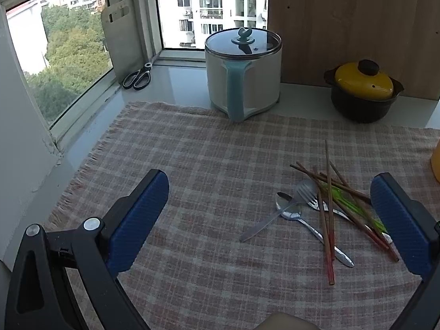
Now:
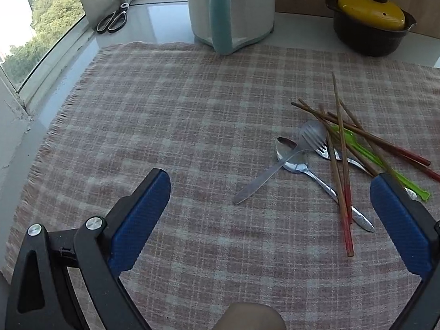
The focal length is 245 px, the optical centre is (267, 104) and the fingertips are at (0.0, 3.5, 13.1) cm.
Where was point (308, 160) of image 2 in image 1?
[301, 210]
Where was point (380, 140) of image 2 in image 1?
[363, 195]
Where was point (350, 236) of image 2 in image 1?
[332, 270]
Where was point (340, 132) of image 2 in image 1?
[328, 188]
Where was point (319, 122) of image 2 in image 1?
[312, 181]
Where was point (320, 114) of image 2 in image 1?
[313, 174]
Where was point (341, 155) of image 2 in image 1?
[328, 207]
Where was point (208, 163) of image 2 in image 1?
[221, 209]
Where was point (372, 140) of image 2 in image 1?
[356, 195]
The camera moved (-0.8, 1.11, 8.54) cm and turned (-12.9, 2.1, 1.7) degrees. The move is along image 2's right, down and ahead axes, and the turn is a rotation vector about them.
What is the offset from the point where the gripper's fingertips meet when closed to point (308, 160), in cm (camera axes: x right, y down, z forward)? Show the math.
In image 1: (301, 210)
Lens distortion: too large to triangulate
Depth by eye ≈ 30.3 cm
Right of the camera ≈ 5.3 cm
Down from the camera ≈ 7.2 cm
From the fingertips = (right, down, depth) − fingertips = (5.3, 7.2, 30.3) − (0.0, 3.5, 13.1) = (5.3, 3.7, 17.2) cm
Would closing now pinch that exact spot? no
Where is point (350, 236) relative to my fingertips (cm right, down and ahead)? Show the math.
In image 1: (332, 270)
Lens distortion: too large to triangulate
Depth by eye ≈ 22.9 cm
Right of the camera ≈ 9.2 cm
Down from the camera ≈ 14.6 cm
From the fingertips = (right, down, depth) − fingertips = (9.2, 14.6, 22.9) − (0.0, 3.5, 13.1) = (9.2, 11.1, 9.8) cm
Would closing now pinch that exact spot? no
